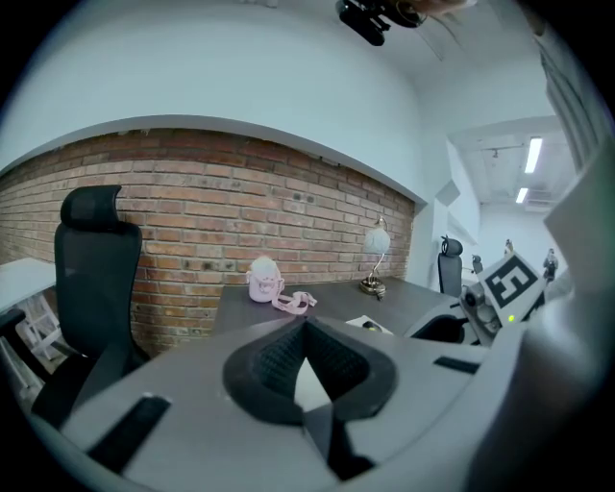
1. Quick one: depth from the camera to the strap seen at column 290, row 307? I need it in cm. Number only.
47.9
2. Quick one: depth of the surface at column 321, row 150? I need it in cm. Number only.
60.2
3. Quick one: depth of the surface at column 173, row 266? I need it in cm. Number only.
48.0
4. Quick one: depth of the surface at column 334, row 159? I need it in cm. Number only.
66.3
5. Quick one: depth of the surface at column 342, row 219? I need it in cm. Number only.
80.7
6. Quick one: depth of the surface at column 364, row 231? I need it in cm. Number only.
89.2
